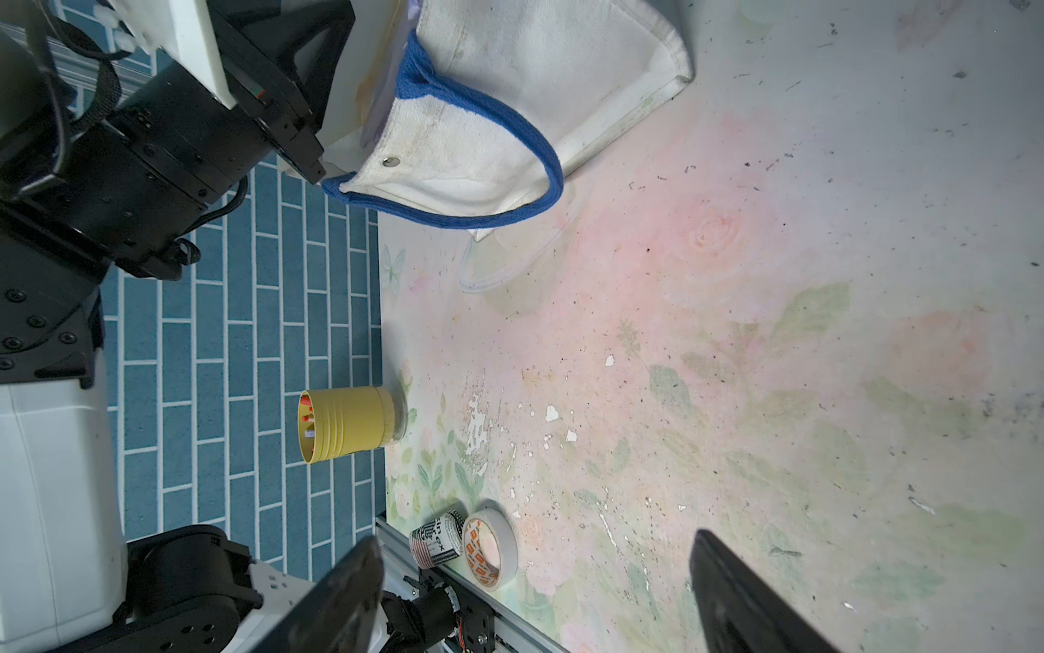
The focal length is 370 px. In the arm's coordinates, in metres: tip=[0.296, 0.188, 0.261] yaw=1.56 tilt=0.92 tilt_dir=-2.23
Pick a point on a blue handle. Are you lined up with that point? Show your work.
Blue handle: pixel (418, 82)
Spot straight below the gripper: (779, 425)
Offset right in the picture ≈ -0.125 m
Offset up in the picture ≈ 0.193 m
Picture right, in the arm's axes = (cos(yaw), sin(yaw)) = (cos(1.56), sin(1.56)) = (0.011, 1.000)
Picture up, in the arm's axes = (-sin(yaw), cos(yaw)) = (-1.000, 0.011)
Move = offset right · picture right + offset up · picture up = -0.125 · (0.011, 1.000) + 0.193 · (-1.000, 0.011) = (-0.194, -0.123) m
New position = tip + move = (0.296, 0.188) + (-0.194, -0.123) = (0.102, 0.065) m
Length of the move = √((-0.194)² + (-0.123)²) = 0.230 m
Lined up (within 0.02 m)? 0.230 ≥ 0.02, so no
